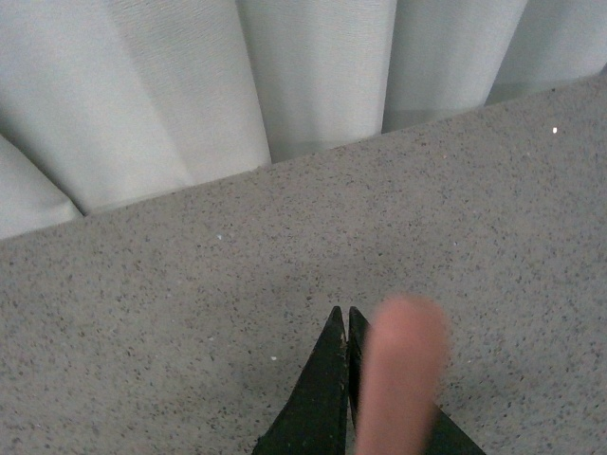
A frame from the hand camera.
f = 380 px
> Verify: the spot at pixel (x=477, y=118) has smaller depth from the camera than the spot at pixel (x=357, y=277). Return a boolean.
false
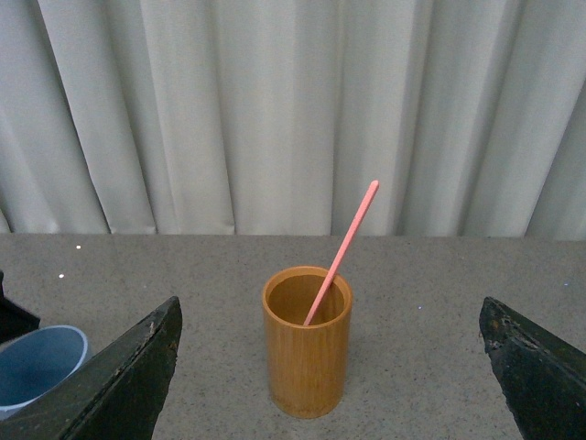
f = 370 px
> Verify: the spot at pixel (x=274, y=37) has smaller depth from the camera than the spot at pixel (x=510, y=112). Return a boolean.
true
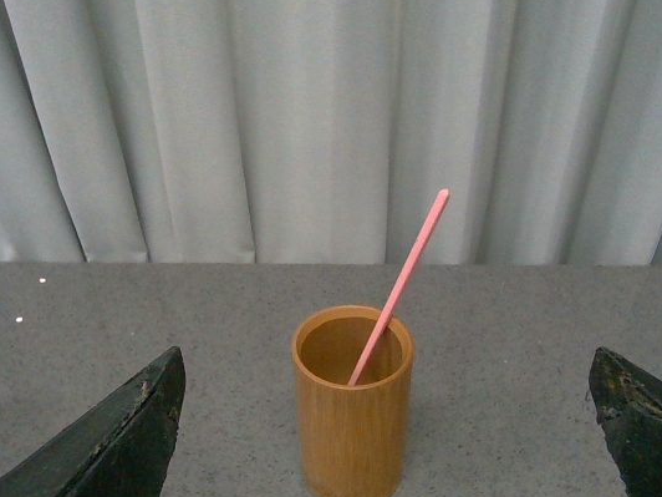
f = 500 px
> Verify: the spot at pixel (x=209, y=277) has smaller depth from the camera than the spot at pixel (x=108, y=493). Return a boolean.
false
